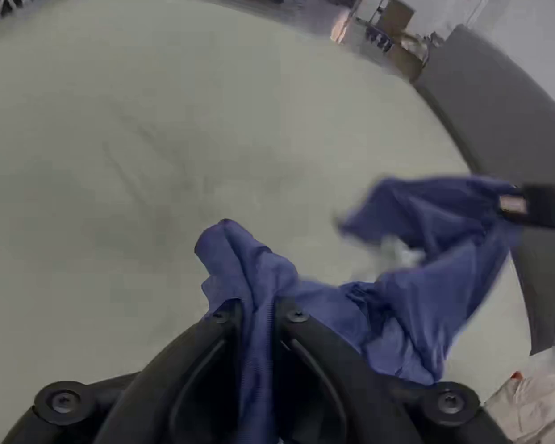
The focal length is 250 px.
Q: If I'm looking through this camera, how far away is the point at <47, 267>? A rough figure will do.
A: The depth of the point at <47, 267> is 21 centimeters.
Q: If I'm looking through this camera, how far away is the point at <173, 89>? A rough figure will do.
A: The depth of the point at <173, 89> is 42 centimeters.
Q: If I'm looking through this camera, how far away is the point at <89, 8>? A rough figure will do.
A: The depth of the point at <89, 8> is 47 centimeters.
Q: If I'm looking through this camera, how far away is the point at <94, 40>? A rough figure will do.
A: The depth of the point at <94, 40> is 40 centimeters.
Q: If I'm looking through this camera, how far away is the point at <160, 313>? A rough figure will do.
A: The depth of the point at <160, 313> is 25 centimeters.
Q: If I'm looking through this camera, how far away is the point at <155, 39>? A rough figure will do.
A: The depth of the point at <155, 39> is 49 centimeters.
